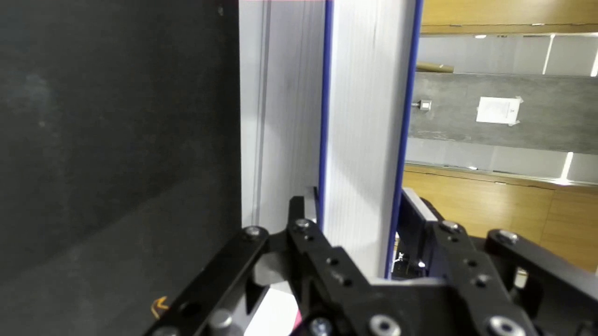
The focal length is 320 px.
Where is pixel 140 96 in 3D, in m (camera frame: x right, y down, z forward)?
(-0.052, -0.024, 0.107)

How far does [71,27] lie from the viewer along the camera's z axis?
83 millimetres

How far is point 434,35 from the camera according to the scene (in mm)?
3166

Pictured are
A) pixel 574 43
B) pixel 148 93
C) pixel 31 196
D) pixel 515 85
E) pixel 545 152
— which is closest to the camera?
pixel 31 196

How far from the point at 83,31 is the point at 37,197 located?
0.148ft

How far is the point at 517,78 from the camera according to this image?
2.625 meters

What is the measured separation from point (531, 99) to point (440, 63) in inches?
35.13

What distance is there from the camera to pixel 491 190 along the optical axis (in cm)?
330.9

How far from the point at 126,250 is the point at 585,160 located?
13.906 feet

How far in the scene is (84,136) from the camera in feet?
0.296

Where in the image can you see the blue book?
[364, 122]

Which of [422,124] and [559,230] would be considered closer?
[422,124]

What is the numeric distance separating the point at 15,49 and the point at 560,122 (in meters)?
3.385

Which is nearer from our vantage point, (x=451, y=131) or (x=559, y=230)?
(x=451, y=131)

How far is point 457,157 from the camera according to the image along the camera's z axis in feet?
11.063

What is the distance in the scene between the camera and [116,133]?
100mm

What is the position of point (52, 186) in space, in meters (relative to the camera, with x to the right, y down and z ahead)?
(-0.063, 0.005, 0.083)

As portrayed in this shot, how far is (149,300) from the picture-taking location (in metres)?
0.125
